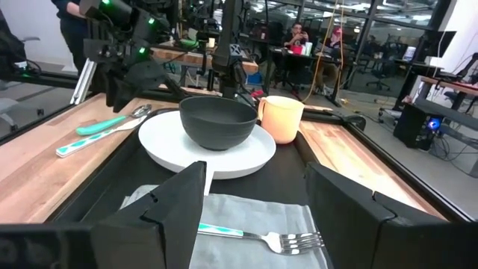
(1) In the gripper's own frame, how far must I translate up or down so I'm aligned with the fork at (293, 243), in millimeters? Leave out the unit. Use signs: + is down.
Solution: 165
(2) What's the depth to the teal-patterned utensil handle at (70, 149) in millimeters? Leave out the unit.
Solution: 406
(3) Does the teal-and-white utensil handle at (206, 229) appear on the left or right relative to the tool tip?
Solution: left
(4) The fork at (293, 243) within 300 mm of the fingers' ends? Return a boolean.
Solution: True
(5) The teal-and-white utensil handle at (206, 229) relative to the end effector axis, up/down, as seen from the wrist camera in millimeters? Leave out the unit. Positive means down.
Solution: 148
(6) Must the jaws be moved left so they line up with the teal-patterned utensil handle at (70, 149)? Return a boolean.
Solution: True
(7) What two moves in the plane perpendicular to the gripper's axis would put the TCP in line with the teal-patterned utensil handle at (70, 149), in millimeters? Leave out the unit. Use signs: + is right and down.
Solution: [-292, 112]
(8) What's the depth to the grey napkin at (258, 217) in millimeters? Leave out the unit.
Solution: 315
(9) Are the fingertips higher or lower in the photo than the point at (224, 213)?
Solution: Higher
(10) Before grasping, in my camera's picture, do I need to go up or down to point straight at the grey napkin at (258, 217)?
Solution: down
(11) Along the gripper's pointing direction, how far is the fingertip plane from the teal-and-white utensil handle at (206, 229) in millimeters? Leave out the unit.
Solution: 129
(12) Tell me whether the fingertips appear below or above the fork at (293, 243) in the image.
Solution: Above
